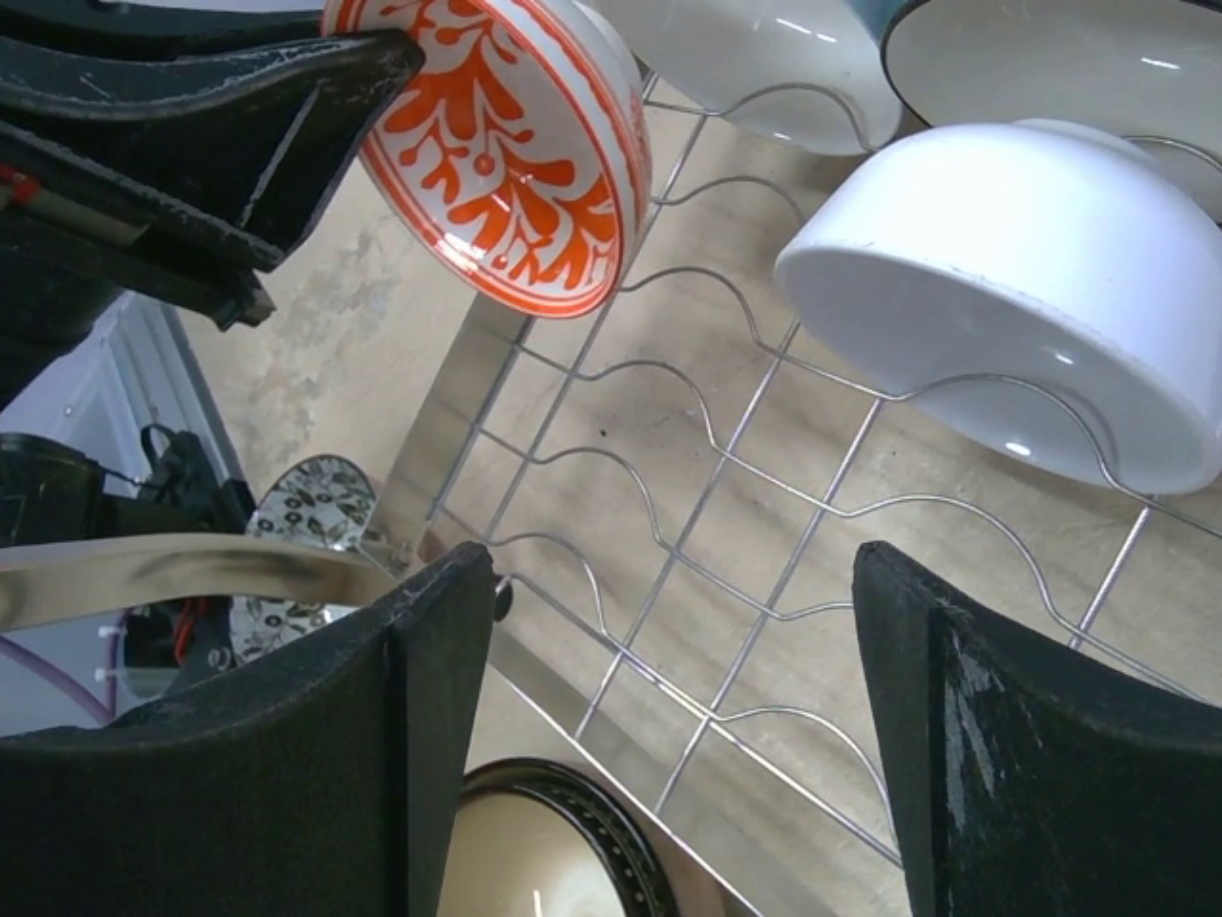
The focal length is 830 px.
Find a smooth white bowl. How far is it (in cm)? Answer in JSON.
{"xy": [1007, 253], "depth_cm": 17.6}
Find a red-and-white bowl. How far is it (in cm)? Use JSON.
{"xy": [506, 148], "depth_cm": 27.0}
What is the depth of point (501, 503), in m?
0.400
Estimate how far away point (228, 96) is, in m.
0.219
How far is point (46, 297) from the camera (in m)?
0.226
